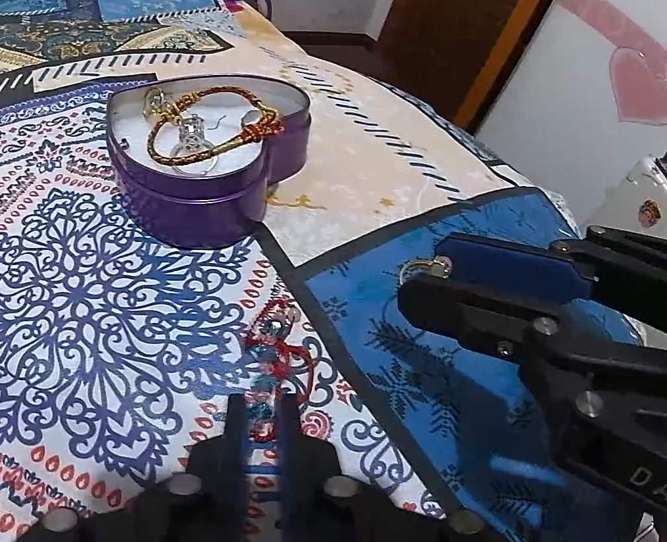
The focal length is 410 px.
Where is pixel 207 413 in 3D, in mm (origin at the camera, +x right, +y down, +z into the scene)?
(-38, 44, 114)

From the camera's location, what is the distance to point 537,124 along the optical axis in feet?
3.321

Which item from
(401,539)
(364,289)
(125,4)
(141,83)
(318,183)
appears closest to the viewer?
(401,539)

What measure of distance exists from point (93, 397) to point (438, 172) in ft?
0.650

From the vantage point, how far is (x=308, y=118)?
0.186m

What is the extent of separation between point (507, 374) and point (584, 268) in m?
0.052

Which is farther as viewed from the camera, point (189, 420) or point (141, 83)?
point (141, 83)

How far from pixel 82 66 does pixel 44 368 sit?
0.715ft

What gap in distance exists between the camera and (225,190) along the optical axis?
14.0 cm

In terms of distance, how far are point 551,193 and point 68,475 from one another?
330 mm

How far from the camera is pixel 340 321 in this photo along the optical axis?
0.148 metres

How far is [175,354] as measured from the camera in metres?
0.124

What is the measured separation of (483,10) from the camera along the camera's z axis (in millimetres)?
1445

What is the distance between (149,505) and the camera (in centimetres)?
6.2

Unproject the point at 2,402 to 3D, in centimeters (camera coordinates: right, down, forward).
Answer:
(-9.7, 3.8, 8.6)

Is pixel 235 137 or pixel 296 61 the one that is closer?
pixel 235 137

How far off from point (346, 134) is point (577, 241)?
5.52 inches

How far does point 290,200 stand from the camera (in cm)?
17.9

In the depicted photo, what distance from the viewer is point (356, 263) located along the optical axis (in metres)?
0.164

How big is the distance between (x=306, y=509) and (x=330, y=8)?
7.042 ft

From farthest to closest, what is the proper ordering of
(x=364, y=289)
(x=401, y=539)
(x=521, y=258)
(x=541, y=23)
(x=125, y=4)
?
(x=541, y=23), (x=125, y=4), (x=364, y=289), (x=521, y=258), (x=401, y=539)

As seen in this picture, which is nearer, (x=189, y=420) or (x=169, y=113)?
(x=189, y=420)

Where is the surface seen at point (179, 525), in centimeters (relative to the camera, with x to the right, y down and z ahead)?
(-2.8, 4.9, 6.2)
